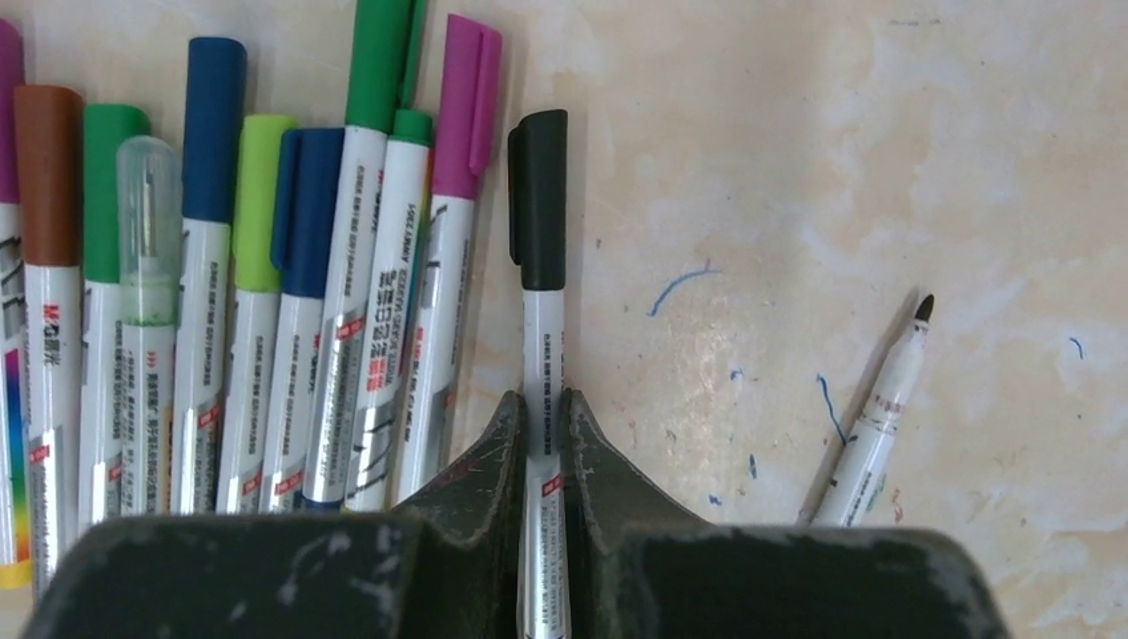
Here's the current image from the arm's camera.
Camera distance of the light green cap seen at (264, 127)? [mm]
132 mm or so.

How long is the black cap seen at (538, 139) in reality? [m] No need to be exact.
Looks like 0.04 m.

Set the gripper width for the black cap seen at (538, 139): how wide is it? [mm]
Close to 13 mm.

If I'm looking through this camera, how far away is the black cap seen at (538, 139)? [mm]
Estimated at 133 mm.

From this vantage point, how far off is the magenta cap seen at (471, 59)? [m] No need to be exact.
Maybe 0.13 m.

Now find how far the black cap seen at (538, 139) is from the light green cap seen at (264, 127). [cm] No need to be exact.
The distance is about 6 cm.

